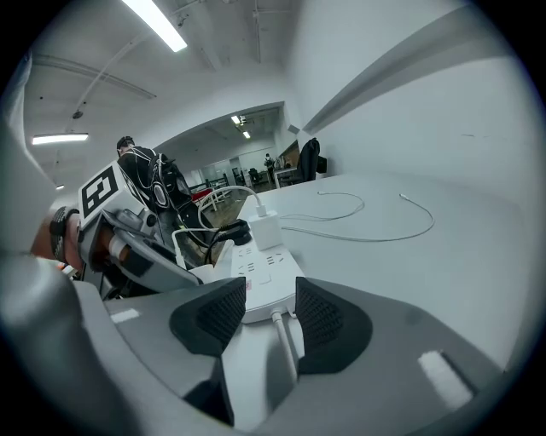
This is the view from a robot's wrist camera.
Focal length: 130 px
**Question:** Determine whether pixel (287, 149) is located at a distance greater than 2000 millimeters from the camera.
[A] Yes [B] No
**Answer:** [A] Yes

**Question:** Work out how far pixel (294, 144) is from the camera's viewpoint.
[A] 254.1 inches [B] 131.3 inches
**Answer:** [B] 131.3 inches

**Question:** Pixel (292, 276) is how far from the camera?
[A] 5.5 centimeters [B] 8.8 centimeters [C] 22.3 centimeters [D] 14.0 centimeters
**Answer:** [D] 14.0 centimeters

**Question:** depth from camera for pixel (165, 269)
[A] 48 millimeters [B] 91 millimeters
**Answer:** [B] 91 millimeters

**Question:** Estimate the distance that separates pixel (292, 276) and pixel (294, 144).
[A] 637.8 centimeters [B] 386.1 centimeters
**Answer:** [B] 386.1 centimeters

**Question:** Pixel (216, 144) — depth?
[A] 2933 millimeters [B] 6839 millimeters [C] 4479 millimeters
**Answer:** [C] 4479 millimeters

